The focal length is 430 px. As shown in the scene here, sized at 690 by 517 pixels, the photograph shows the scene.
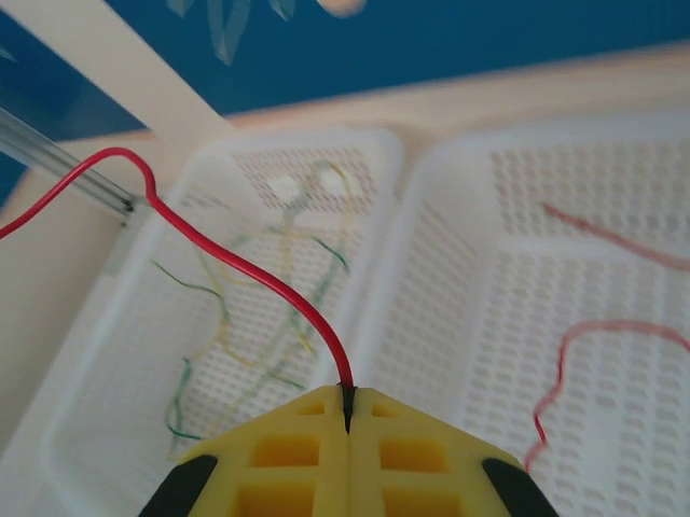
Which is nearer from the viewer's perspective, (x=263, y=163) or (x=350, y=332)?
(x=350, y=332)

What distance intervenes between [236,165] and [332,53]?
19.6 centimetres

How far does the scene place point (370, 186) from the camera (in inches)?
15.32

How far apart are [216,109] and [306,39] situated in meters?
0.151

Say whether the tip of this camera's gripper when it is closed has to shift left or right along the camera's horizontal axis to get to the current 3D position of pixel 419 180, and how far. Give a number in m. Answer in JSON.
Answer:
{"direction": "right", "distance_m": 0.053}

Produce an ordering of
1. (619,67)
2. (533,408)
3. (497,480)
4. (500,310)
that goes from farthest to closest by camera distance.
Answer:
(500,310) → (533,408) → (619,67) → (497,480)

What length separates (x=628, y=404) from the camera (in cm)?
26.2

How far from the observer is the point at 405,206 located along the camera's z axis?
0.963 ft

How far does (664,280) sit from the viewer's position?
281 millimetres

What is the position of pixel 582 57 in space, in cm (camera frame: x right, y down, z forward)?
(13.9, -11.7, 24.3)

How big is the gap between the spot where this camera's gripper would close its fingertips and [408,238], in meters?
0.202

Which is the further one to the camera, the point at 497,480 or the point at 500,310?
the point at 500,310

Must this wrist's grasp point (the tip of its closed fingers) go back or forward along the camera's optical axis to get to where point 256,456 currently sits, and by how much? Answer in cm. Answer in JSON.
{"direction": "back", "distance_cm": 2.7}

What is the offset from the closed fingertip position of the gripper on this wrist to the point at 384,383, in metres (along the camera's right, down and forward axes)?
(0.025, 0.045, 0.173)

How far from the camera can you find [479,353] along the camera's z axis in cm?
31.9

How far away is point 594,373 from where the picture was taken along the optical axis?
27.8cm

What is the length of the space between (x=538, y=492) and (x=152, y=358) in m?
0.425

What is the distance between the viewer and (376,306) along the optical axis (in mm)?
268

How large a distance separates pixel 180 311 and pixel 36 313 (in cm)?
38.0

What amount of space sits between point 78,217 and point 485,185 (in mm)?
667

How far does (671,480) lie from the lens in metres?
0.238

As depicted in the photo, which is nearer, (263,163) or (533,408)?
(533,408)

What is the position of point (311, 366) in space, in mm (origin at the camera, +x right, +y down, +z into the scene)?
(-29, 98, 385)

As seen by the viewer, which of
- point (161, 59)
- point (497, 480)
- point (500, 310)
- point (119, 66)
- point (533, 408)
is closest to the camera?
point (497, 480)

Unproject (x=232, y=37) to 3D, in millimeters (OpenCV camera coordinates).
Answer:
(-83, -166, 315)

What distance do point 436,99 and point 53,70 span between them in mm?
397

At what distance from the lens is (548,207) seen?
0.305m
